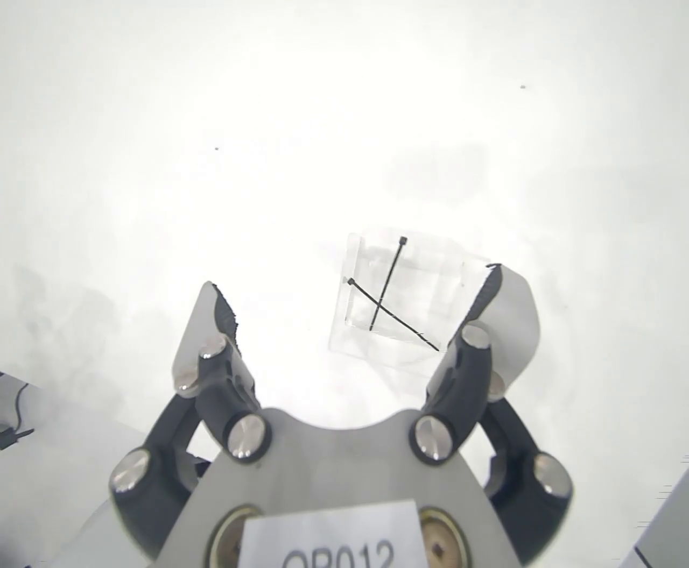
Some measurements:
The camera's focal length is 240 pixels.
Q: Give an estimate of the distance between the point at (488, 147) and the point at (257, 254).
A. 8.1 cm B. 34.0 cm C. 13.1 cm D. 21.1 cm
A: D
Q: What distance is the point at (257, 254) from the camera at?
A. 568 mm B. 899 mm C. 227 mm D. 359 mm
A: C
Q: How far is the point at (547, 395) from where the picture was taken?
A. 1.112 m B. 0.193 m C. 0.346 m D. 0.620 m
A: B
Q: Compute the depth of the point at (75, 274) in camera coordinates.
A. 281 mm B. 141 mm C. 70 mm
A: A
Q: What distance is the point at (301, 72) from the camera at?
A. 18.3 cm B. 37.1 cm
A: A
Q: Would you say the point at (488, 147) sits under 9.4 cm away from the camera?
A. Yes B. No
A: B
